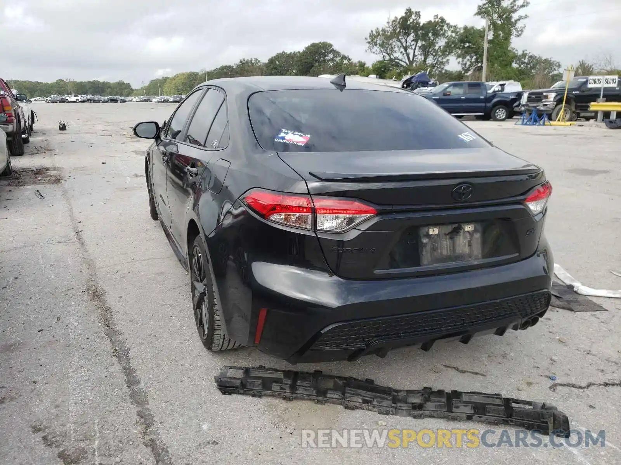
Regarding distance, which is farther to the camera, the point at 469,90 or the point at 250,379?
the point at 469,90

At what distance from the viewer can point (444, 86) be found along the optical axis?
23.7 metres

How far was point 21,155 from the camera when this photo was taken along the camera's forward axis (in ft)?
38.8

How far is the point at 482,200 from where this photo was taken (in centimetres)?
238

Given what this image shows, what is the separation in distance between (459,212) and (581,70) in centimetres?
4508

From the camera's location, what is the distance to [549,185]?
2799 millimetres

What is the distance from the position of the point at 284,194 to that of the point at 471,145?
4.36 feet

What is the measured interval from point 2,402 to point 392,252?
86.1 inches

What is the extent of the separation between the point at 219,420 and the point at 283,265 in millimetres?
887

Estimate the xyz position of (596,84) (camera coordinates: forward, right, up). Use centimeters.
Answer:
(2050, 1165, 604)

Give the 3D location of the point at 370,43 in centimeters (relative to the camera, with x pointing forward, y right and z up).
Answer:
(7294, 870, 2744)

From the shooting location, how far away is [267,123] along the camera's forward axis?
286 centimetres

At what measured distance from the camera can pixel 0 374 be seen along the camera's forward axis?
291 cm

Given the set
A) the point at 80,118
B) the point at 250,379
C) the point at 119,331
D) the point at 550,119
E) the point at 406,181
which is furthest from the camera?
the point at 80,118

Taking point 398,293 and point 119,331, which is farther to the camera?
point 119,331

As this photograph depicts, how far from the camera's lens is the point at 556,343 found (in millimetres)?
3252

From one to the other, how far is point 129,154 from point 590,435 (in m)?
11.6

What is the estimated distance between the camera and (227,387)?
2736 millimetres

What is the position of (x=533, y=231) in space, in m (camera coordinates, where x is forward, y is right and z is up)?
(2.62, 1.16, 0.01)

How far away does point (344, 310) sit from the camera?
224 centimetres

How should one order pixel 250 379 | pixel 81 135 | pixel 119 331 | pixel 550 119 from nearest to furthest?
1. pixel 250 379
2. pixel 119 331
3. pixel 81 135
4. pixel 550 119

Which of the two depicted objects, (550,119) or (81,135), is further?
(550,119)

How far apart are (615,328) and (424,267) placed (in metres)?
1.96
